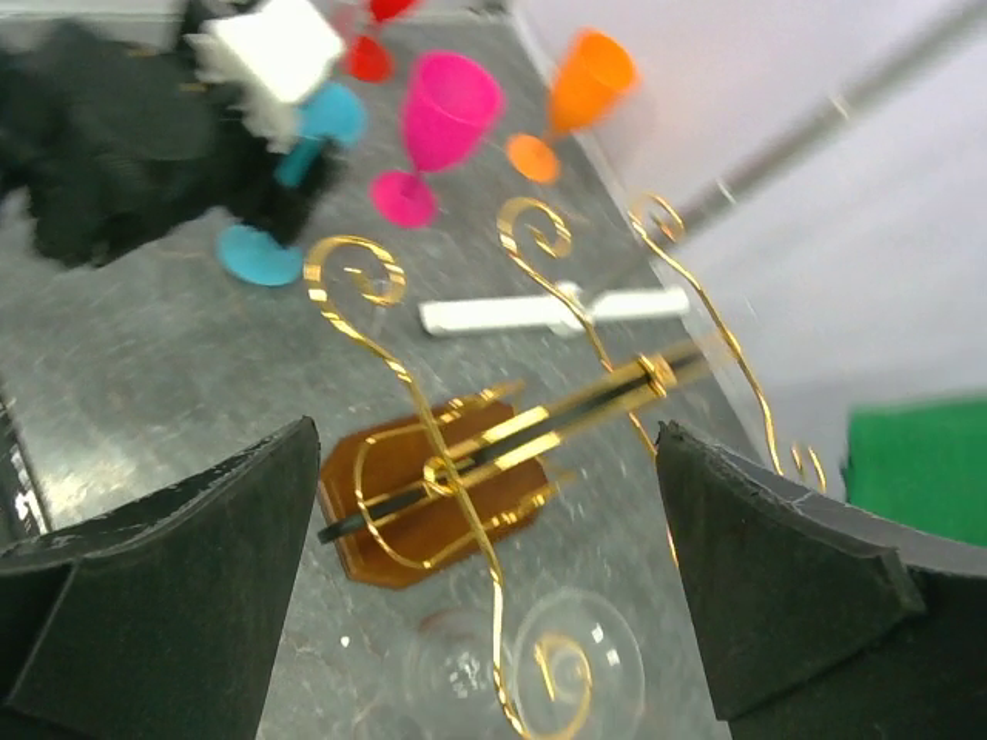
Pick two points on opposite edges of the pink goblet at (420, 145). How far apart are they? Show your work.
Physical size ≈ 18.2 cm
Endpoints: (379, 210), (474, 62)
Size in the image = √((474 − 379)² + (210 − 62)²) = 176 px
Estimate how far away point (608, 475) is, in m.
0.649
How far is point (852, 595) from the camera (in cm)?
7.0
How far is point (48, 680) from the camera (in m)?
0.062
